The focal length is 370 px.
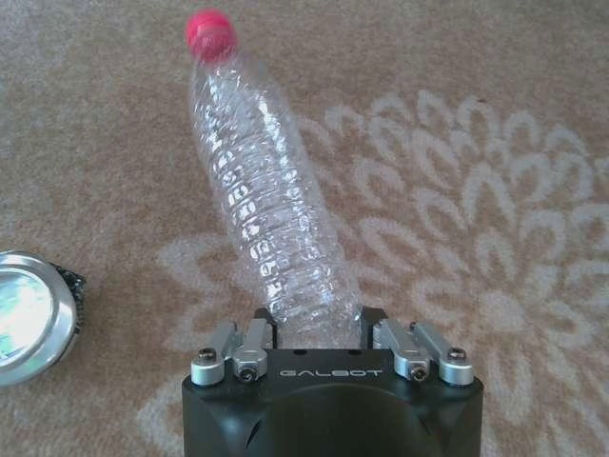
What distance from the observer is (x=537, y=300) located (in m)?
0.257

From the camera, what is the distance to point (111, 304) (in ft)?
0.755

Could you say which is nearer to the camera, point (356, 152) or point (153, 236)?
point (153, 236)

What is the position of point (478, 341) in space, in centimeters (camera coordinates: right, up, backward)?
(11.4, -7.1, -23.7)

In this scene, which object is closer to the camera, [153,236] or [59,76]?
[153,236]

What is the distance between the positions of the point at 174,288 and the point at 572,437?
253 mm

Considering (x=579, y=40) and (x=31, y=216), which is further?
(x=579, y=40)

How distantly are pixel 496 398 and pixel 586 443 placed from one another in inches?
2.11

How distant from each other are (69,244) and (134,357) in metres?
0.090

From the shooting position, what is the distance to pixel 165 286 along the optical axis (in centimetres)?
23.9

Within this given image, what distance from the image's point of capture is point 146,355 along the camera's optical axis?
0.714 feet

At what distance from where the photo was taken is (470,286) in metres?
0.257

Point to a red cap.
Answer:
(210, 33)

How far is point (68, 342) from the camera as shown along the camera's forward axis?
7.80 inches

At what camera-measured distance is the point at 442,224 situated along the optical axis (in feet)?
0.924

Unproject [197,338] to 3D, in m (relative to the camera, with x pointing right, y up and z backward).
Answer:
(-0.061, -0.066, -0.225)

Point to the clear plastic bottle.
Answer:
[266, 208]

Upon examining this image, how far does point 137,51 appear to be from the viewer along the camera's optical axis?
13.60 inches

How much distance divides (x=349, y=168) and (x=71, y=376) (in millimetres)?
232
